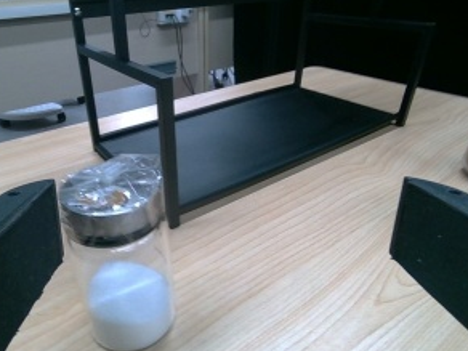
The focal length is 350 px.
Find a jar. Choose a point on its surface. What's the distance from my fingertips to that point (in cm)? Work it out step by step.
Where the fingertips would meet: pixel (217, 193), depth ≈ 11.4 cm
Jar: pixel (101, 241), depth ≈ 19.5 cm
Ahead = object depth - fingertip depth = 19.5 - 11.4 = 8.1 cm
Right of the fingertips ≈ -5.8 cm
Down from the fingertips ≈ 3.2 cm
Distance = sqrt(ahead^2 + right^2 + down^2) = sqrt(8.1^2 + (-5.8)^2 + 3.2^2) = 10.5 cm
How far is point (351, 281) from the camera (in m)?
0.28
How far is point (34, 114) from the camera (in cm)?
212.9
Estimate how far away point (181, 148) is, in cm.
49.5
